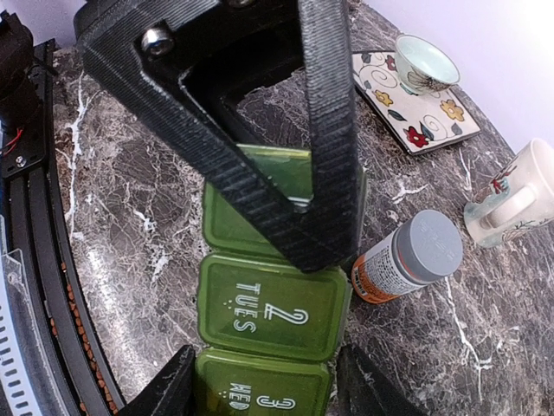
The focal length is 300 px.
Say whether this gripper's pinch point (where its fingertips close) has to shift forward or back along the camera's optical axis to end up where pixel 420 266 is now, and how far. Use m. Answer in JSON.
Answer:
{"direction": "forward", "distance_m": 0.087}

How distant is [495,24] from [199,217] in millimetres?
631

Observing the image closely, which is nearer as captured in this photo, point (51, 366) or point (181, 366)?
point (181, 366)

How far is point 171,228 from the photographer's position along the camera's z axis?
10.81 inches

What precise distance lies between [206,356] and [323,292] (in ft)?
0.128

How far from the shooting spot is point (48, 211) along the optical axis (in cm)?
25.7

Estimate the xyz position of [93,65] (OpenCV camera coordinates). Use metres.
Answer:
(-0.041, -0.033, 0.055)

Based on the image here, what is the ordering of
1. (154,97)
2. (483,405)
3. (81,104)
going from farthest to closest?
(81,104) → (483,405) → (154,97)

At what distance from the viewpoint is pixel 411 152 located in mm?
346

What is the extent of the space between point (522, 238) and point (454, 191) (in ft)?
0.512

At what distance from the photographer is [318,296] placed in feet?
0.243

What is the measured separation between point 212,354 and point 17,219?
0.310 meters

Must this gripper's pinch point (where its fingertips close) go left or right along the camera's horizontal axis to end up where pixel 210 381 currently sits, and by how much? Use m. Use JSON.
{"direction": "left", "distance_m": 0.018}

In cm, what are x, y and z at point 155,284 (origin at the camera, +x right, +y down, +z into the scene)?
(-10.2, 6.8, 24.9)

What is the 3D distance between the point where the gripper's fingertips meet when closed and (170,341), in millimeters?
172

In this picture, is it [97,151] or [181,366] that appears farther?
[97,151]

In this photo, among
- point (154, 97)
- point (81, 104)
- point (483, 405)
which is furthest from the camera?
point (81, 104)

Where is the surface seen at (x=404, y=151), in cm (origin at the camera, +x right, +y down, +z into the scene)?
(18.4, -7.8, 37.0)

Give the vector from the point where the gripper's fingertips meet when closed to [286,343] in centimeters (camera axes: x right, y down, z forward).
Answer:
(0.5, -1.5, -1.7)

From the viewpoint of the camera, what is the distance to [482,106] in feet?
1.605

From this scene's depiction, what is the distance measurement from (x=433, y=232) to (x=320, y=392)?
159 millimetres

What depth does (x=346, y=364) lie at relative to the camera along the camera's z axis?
85mm

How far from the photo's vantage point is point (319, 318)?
75 millimetres

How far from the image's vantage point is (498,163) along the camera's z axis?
1.335ft

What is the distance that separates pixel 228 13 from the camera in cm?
5.3

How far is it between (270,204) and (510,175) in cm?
32.9

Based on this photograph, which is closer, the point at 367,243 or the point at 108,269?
the point at 108,269
